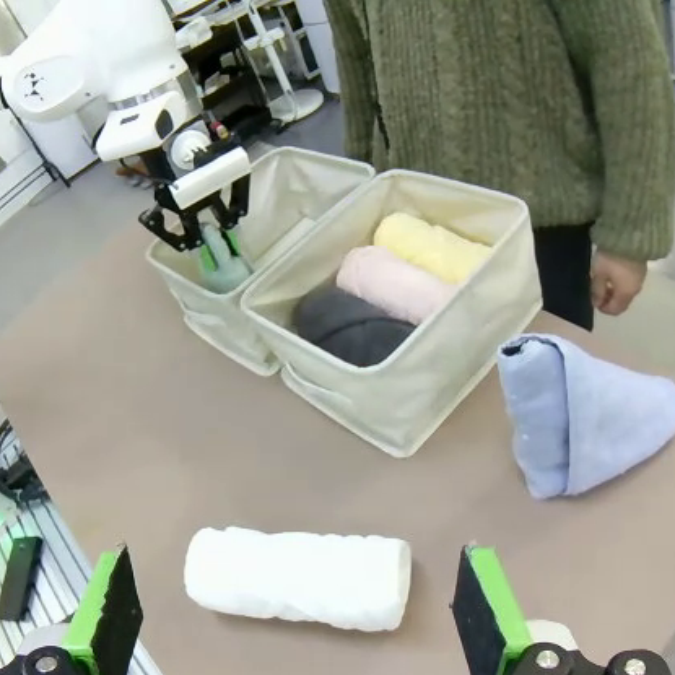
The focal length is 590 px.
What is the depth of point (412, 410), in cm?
57.2
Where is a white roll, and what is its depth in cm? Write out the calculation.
Pixel: (300, 574)
Edge pixels: (294, 621), (300, 532)
Span in the image = √((300 − 294)² + (621 − 532)²) = 89 px
True span ≈ 8.2 cm
Distance from the camera = focal length × true span ÷ span in the image = 590 × 8.2 ÷ 89 = 54.4 cm
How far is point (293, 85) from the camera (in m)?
3.40
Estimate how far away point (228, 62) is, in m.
3.00
